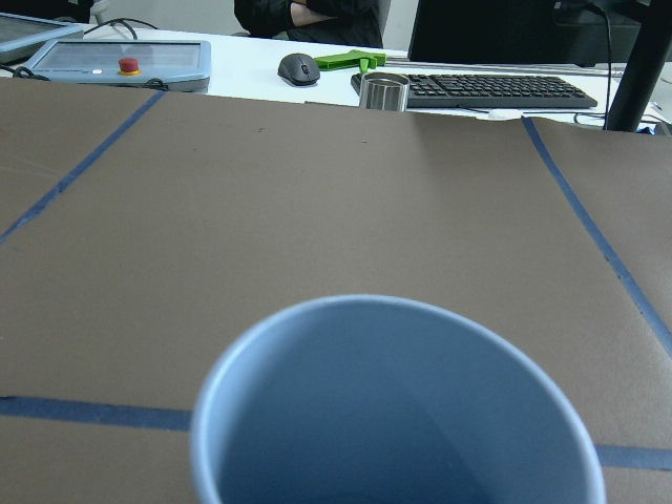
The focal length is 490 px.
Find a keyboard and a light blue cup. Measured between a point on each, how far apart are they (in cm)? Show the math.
Keyboard: pixel (433, 91), depth: about 85.9 cm
Light blue cup: pixel (351, 399), depth: about 14.3 cm
Gap across the image: about 36.4 cm
Depth gap = 85.9 - 14.3 = 71.6 cm
Total distance = sqrt(gap across the image^2 + depth gap^2) = sqrt(36.4^2 + 71.6^2) = 80.3 cm
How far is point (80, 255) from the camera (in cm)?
29.9
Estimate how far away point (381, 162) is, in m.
0.437
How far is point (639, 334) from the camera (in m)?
0.279
